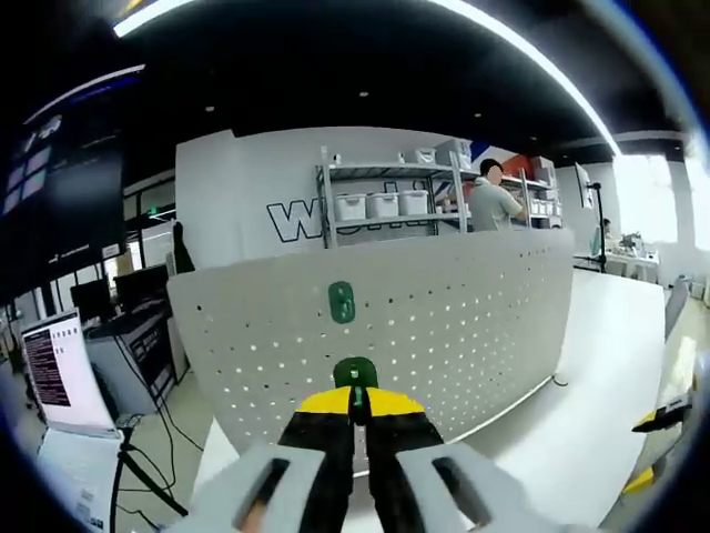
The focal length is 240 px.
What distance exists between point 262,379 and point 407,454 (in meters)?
0.23

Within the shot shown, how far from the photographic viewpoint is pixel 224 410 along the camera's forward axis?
0.23m

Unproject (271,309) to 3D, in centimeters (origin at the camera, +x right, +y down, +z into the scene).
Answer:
(-8.6, 3.3, 22.7)

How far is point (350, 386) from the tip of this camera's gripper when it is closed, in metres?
0.02

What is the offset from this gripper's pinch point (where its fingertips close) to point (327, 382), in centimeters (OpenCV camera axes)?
(-3.0, 7.3, 13.0)

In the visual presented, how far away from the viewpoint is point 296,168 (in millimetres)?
2541

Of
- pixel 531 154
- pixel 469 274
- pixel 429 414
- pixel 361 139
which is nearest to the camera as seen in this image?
pixel 469 274

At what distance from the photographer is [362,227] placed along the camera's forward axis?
2824 millimetres

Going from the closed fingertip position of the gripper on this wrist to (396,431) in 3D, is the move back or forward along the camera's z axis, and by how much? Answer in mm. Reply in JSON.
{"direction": "back", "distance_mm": 57}

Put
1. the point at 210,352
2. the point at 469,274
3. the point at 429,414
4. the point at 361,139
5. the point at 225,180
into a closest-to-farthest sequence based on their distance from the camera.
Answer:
the point at 210,352 < the point at 469,274 < the point at 429,414 < the point at 225,180 < the point at 361,139

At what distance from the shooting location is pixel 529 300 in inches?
12.67

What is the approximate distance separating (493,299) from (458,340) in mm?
79

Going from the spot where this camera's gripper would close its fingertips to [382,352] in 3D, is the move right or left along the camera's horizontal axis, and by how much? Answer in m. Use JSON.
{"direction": "right", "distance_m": 0.033}

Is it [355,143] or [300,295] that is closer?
[300,295]

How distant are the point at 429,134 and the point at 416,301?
3.60m

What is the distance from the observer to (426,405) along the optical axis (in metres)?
0.30

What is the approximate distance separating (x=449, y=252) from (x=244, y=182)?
9.021 ft

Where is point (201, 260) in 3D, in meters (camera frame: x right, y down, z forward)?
(-1.787, -0.192, 2.286)

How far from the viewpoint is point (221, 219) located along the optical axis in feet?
7.63

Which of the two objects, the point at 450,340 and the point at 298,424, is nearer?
the point at 298,424

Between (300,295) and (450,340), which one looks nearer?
(300,295)

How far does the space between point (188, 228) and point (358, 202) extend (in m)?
2.00

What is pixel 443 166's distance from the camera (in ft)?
7.71

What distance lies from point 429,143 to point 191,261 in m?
3.51

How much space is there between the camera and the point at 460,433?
1.109ft

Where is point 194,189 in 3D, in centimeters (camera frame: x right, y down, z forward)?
(-190.8, -103.7, 215.3)

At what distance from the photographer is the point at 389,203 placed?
2.31 metres
